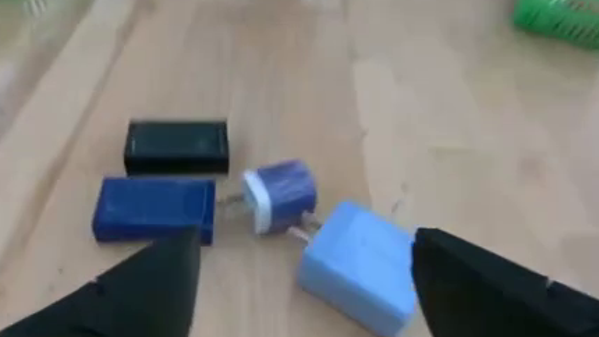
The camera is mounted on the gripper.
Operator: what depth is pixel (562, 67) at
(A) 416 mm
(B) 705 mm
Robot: (A)
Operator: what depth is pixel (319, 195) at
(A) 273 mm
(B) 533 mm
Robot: (A)
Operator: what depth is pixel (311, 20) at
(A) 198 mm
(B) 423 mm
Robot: (B)
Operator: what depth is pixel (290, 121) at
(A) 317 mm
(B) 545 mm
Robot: (A)
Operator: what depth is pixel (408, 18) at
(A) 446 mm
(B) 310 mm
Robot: (A)
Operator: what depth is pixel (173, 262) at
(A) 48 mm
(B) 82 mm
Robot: (B)
